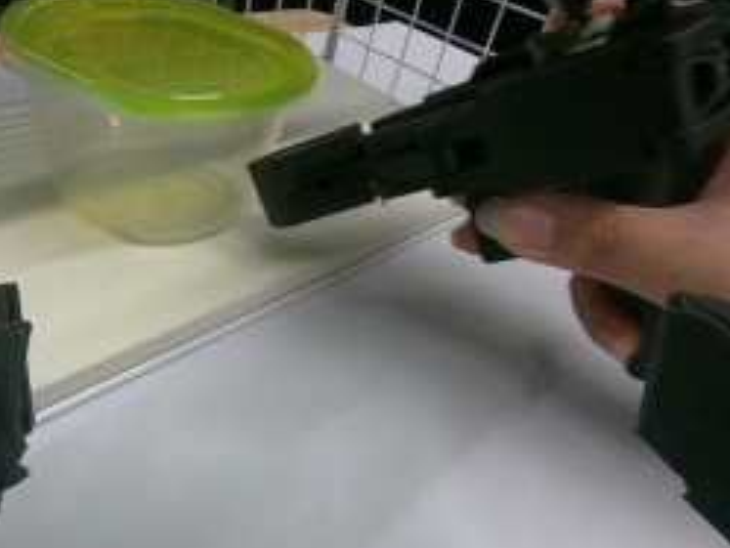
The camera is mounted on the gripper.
point (432, 244) observed depth - 309 mm
estimated depth of point (183, 57) - 247 mm
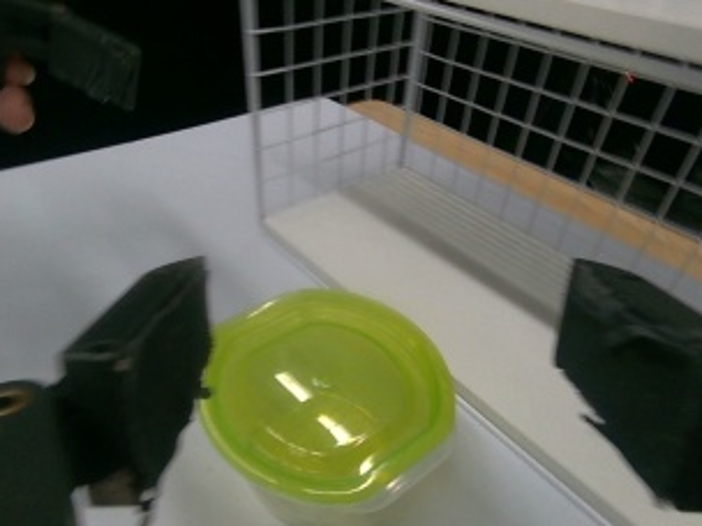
point (310, 282) observed depth - 353 mm
estimated depth of point (402, 252) - 364 mm
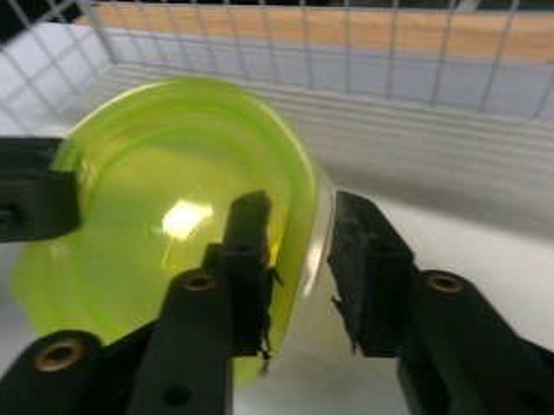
point (402, 217) observed depth - 181 mm
estimated depth of point (302, 362) - 161 mm
